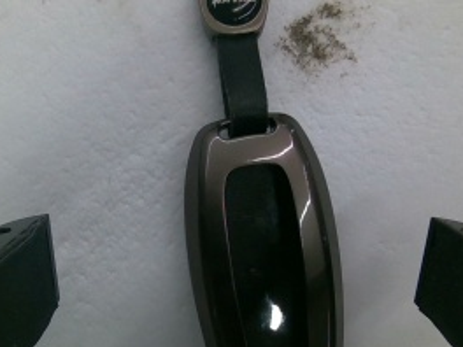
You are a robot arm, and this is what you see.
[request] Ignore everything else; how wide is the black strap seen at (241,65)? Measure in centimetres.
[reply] 1.2 centimetres
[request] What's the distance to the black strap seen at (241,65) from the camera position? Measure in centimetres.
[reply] 11.0 centimetres
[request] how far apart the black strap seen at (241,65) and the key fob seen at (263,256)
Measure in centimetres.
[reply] 5.5 centimetres
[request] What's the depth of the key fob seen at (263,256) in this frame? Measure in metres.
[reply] 0.106 metres
